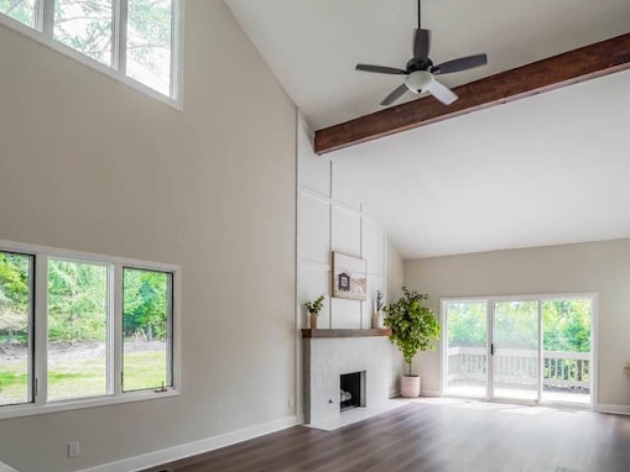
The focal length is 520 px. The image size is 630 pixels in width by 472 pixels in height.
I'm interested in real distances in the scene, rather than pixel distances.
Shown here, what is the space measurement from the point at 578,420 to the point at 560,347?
150 cm

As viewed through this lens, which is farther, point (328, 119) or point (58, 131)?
point (328, 119)

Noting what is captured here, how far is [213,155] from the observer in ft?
19.7

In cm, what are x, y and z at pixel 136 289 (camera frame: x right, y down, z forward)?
(-174, 53, 517)

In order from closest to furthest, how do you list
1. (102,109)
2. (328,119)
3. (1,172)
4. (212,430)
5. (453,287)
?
(1,172) < (102,109) < (212,430) < (328,119) < (453,287)

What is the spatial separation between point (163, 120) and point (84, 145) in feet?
3.18

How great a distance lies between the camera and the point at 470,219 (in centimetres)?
855

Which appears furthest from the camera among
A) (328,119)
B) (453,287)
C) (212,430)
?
(453,287)

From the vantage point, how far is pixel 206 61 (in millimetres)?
5999

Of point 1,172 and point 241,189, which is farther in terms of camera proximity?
point 241,189

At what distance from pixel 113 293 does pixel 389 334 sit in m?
5.41

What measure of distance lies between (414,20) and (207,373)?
4.43m

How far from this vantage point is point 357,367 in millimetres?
8178

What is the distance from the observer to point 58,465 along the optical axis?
171 inches

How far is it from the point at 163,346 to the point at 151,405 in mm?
584

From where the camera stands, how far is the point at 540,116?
6108 millimetres

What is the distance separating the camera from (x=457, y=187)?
7.79 metres

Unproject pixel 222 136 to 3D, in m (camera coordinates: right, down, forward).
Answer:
(-1.08, -1.16, 6.15)

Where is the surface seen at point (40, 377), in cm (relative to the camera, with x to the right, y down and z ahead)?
(-222, 115, 431)

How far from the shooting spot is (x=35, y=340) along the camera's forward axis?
4.31m

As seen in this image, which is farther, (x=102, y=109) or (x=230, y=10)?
(x=230, y=10)

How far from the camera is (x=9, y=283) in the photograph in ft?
13.9

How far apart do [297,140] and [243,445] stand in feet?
13.1
